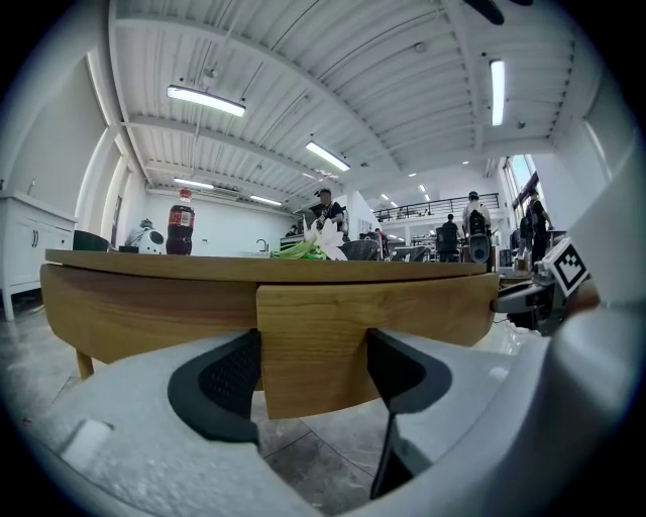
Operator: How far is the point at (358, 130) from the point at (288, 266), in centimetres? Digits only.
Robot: 344.5
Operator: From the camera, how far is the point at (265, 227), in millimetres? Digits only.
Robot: 5495
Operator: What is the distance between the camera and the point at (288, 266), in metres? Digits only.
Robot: 0.100
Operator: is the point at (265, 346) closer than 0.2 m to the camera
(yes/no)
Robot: Yes.
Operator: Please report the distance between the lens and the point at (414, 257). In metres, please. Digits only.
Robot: 1.681
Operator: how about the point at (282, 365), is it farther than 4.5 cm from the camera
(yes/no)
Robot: Yes.
